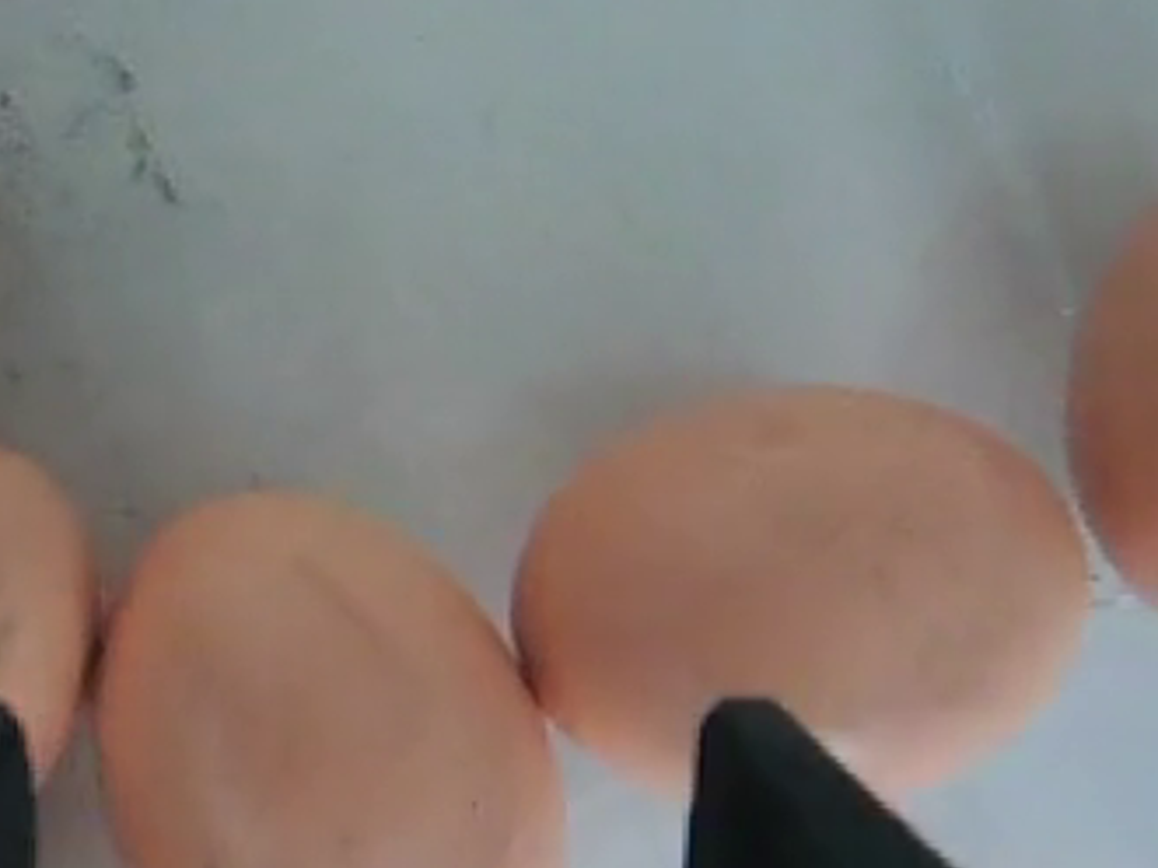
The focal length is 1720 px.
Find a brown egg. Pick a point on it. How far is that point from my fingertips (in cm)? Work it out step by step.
Where the fingertips would meet: pixel (374, 824), depth ≈ 12.0 cm
Brown egg: pixel (320, 827), depth ≈ 15.7 cm
Forward = object depth − fingertip depth = 15.7 − 12.0 = 3.7 cm
Right of the fingertips ≈ -0.5 cm
Down from the fingertips ≈ 1.0 cm
Distance = √(forward² + right² + down²) = √(3.7² + (-0.5)² + 1.0²) = 3.9 cm
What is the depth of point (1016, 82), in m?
0.207
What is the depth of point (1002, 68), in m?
0.207
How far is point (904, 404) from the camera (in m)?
0.178
